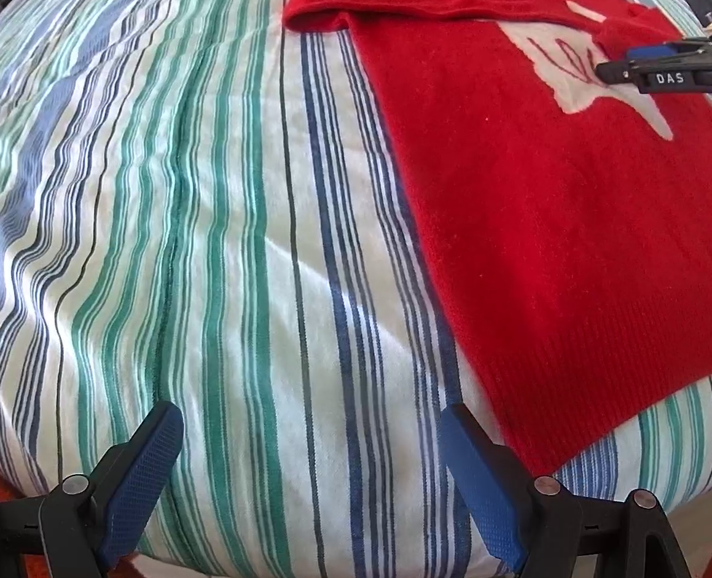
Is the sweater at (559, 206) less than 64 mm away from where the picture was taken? No
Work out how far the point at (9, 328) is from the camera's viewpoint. Maybe 137 mm.
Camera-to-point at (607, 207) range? It's about 156 mm away.
